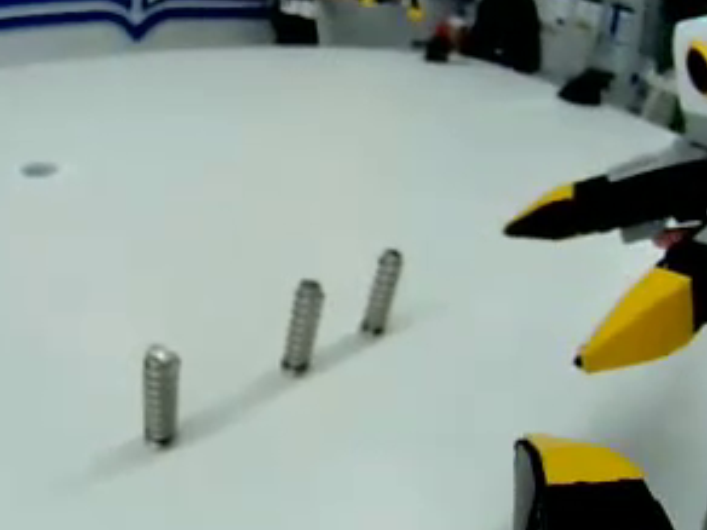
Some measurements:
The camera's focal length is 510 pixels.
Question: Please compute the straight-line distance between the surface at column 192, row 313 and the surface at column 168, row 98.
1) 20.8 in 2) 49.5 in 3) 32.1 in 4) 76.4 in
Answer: 1) 20.8 in

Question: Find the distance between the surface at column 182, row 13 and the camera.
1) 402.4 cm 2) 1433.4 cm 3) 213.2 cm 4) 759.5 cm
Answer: 3) 213.2 cm

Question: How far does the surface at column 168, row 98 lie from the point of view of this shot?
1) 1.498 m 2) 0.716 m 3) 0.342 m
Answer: 2) 0.716 m

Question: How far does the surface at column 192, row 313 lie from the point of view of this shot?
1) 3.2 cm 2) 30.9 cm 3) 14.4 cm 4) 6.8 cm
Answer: 2) 30.9 cm

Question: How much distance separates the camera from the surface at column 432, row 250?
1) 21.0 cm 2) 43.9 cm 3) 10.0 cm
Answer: 2) 43.9 cm

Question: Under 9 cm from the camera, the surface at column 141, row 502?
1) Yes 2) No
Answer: 2) No

